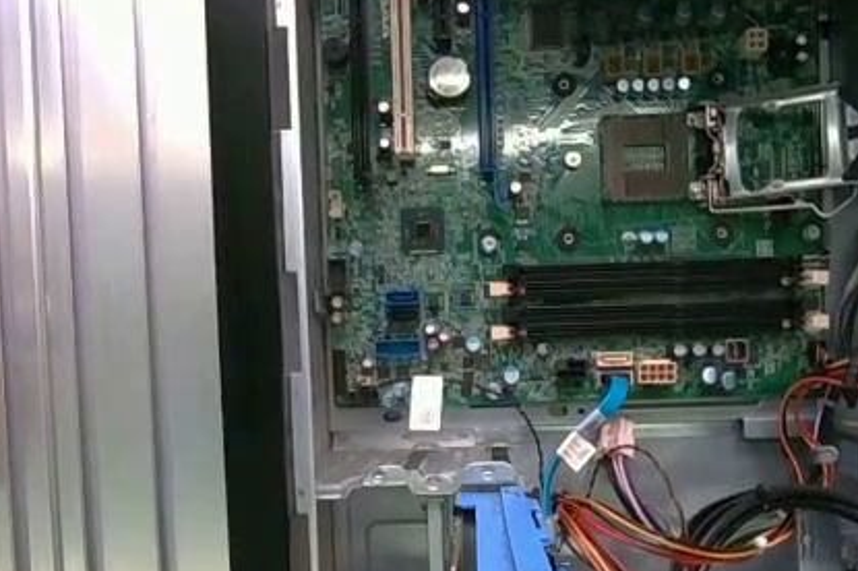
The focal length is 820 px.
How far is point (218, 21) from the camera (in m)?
0.248
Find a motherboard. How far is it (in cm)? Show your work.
Location: (581, 131)
Opposite edges: (323, 157), (839, 150)
Apparent size = √((839 − 323)² + (157 − 150)²) = 516 px
True size ≈ 24.5 cm
Distance = focal length × true size / apparent size = 820 × 24.5 / 516 = 38.9 cm
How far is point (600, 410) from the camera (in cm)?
35.7
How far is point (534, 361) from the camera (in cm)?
40.4
